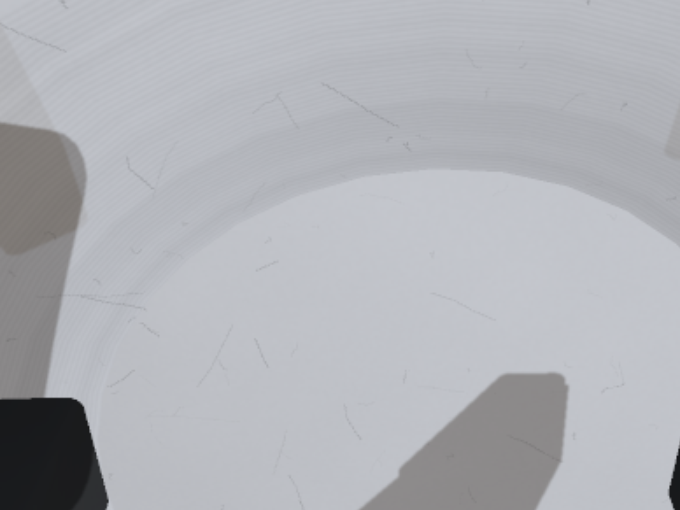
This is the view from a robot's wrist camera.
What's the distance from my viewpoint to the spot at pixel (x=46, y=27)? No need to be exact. 0.09 m
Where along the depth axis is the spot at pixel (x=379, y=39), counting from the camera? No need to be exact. 0.09 m
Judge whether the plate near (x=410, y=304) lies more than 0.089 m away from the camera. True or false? true
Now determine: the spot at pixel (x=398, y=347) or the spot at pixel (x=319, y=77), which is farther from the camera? the spot at pixel (x=398, y=347)
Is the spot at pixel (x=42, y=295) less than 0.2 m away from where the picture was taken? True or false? true
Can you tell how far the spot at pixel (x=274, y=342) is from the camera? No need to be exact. 0.12 m
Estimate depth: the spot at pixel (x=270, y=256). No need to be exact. 0.11 m
